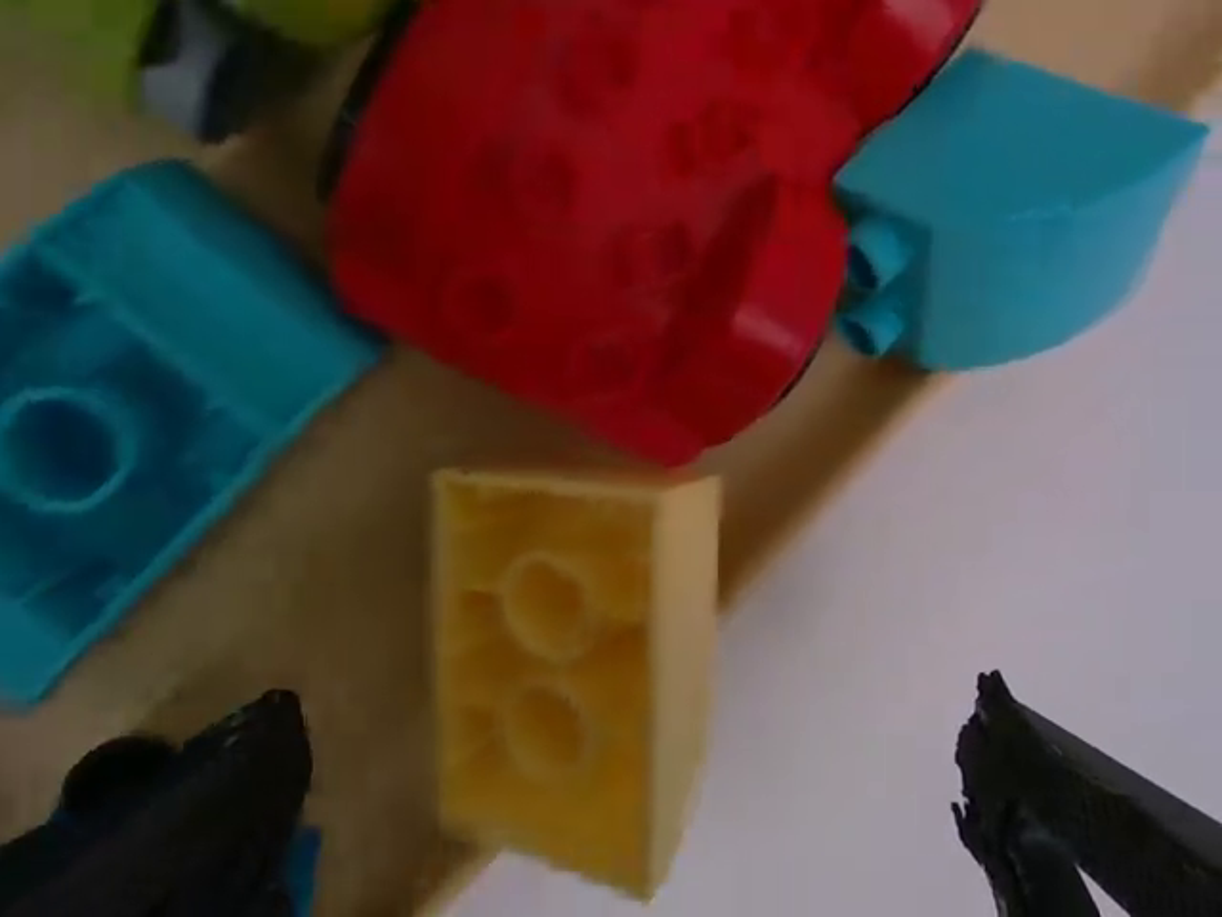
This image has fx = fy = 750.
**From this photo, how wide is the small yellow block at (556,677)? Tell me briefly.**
I'd put it at 3.6 centimetres.

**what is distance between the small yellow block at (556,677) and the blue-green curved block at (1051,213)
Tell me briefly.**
The distance is about 8.1 centimetres.

